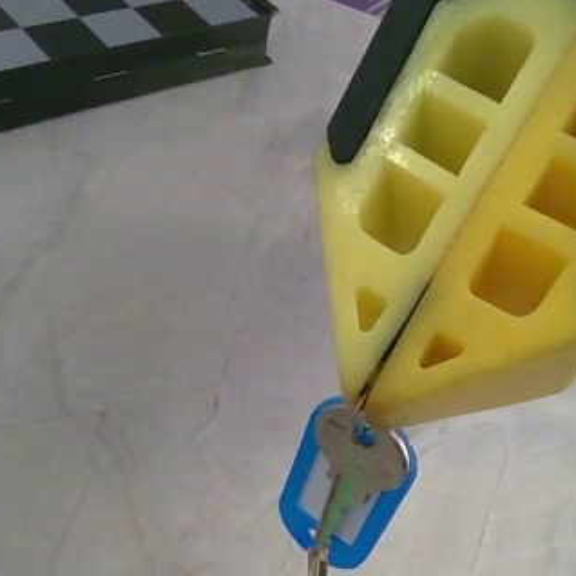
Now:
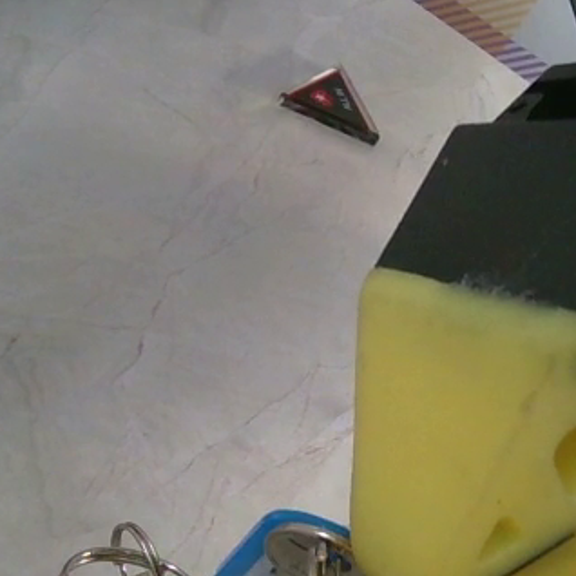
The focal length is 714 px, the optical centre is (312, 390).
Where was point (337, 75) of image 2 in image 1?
hidden
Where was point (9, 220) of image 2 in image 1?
[90, 311]
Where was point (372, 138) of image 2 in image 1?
hidden
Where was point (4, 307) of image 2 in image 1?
[93, 387]
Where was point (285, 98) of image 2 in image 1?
hidden
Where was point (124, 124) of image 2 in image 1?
[179, 208]
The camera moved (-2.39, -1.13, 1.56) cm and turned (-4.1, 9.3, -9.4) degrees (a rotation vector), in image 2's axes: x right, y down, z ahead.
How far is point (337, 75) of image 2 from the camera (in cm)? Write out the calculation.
Match in image 1: hidden, so can't triangulate
Estimated depth ≈ 48.3 cm
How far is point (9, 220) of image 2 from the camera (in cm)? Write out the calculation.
Match in image 1: (90, 311)
Lens distortion: small
Without the rotation = (90, 311) rotated by (4.1, -9.3, 9.4) degrees = (-26, 204)
Disparity in x = -26 − 9 = -35 px
Pixels from centre = -26 − 312 = -338 px
Depth = (focal length × move right − pixels from centre × move ahead) / disparity = (714 × (-2.39) − (-338) × 1.56) / (-35) = (-1706.46 − (-527.28)) / (-35) = -1179.18 / (-35) = 33.7 cm
